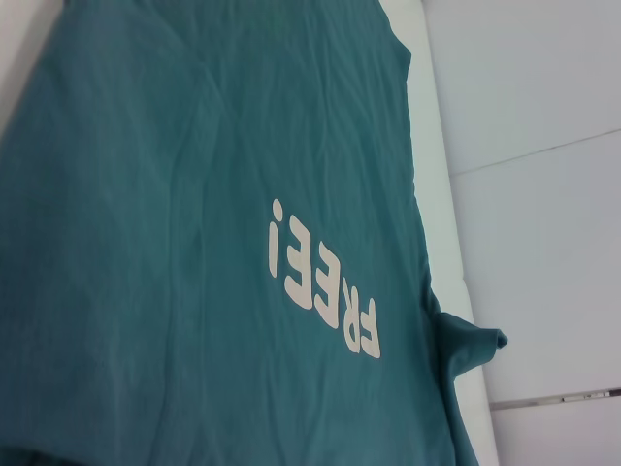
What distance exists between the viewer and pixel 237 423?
0.815 feet

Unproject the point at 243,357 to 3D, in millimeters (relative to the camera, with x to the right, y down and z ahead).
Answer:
(-27, 54, 265)

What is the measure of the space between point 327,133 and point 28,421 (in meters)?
0.344

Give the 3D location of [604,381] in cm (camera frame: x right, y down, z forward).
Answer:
(39.5, 18.9, 78.5)

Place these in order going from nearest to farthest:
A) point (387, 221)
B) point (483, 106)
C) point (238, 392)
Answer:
point (238, 392), point (387, 221), point (483, 106)

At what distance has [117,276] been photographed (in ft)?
0.603

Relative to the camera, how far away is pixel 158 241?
0.220 m

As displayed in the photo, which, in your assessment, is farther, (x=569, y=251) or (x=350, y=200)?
(x=569, y=251)

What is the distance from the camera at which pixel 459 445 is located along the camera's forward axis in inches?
21.90

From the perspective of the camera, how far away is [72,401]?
149 millimetres

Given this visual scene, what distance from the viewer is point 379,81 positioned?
643mm

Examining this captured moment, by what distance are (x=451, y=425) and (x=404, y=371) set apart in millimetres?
114

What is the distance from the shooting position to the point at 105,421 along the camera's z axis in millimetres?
159

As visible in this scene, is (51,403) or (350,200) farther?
(350,200)

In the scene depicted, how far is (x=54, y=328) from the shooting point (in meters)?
0.151

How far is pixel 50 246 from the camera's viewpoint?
15.9 cm

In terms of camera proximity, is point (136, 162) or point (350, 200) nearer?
point (136, 162)

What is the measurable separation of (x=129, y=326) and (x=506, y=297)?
30.77 inches

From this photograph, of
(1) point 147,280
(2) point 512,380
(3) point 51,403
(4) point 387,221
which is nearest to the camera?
(3) point 51,403

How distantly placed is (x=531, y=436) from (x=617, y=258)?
0.891 feet

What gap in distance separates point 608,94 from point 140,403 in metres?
0.926

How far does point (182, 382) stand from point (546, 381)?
2.394ft

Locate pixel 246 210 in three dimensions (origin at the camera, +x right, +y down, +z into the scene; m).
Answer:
(-0.029, -0.014, 0.302)
